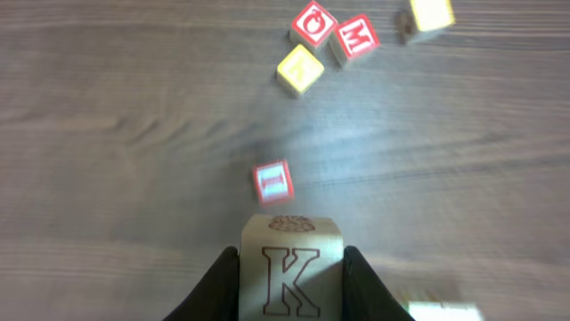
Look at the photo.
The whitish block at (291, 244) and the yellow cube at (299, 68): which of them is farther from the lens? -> Probably the yellow cube.
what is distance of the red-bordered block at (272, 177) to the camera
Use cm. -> Roughly 24.5 cm.
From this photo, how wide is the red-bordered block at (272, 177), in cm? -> 3.1 cm
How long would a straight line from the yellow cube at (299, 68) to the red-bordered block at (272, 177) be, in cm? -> I'd say 9.5 cm.
